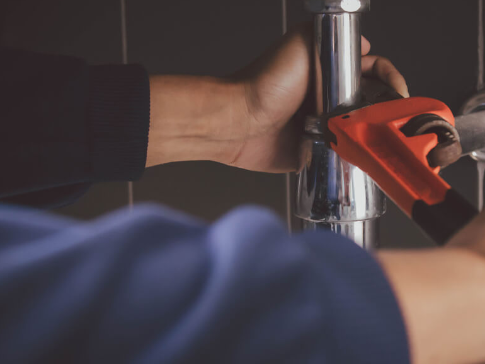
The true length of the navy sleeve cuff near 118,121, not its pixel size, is 3.5 inches.
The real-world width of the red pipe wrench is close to 2.6 inches.
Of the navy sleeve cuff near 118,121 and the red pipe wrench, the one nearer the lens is the red pipe wrench.
